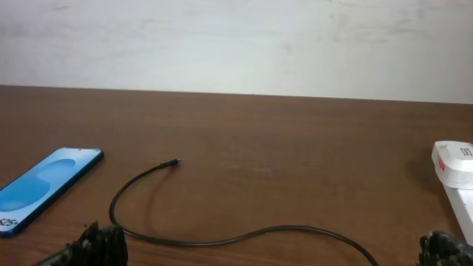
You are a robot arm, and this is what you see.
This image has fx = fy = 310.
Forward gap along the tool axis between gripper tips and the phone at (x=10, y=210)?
205 millimetres forward.

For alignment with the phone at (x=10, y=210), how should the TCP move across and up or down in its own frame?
303 millimetres left, 157 millimetres down.

